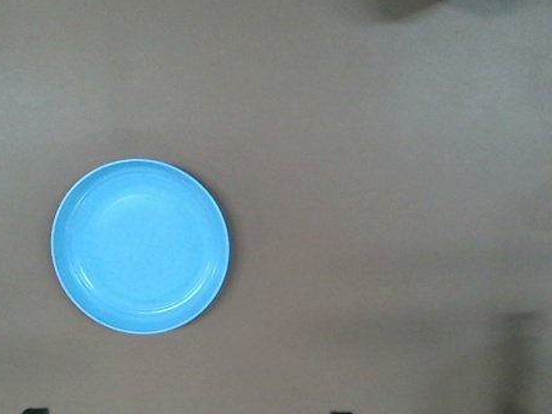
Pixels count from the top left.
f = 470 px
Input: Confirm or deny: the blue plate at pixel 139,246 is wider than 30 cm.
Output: no
